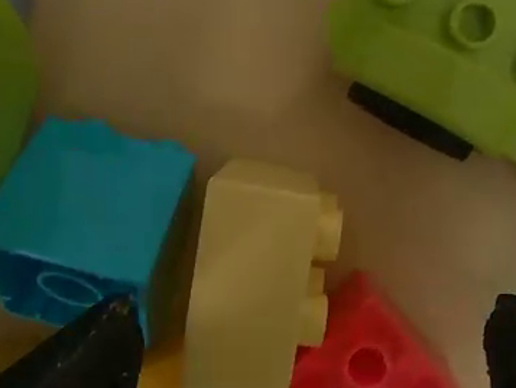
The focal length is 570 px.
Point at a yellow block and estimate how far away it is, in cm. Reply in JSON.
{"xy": [244, 303], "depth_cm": 9.8}
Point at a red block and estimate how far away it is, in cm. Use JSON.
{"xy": [369, 384], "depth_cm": 10.7}
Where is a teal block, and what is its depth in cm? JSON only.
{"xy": [84, 210], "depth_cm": 10.8}
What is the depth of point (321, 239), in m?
0.101
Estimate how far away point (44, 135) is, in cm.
11.6
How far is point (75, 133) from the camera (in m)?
0.117
